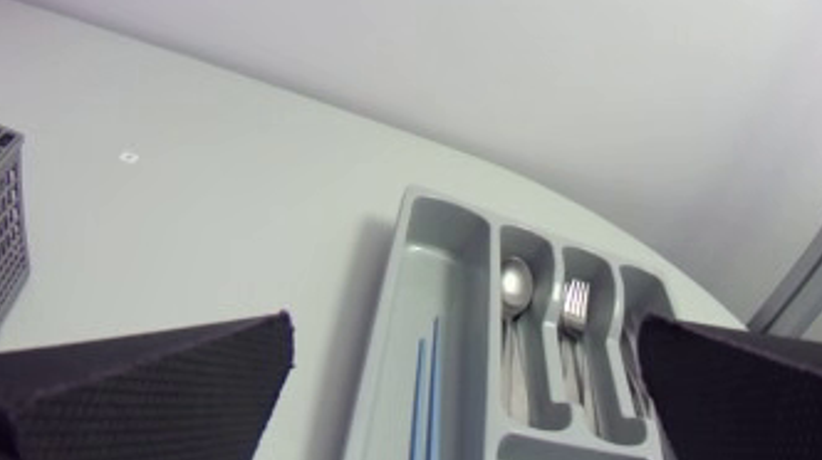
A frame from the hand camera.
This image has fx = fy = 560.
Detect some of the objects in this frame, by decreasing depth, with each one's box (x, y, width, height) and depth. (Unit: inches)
- silver spoon: [500, 255, 35, 168]; 20.6 in
- silver fork: [560, 277, 34, 148]; 20.3 in

